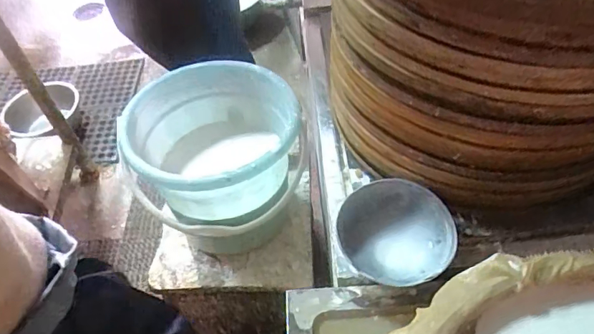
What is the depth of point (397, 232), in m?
0.684
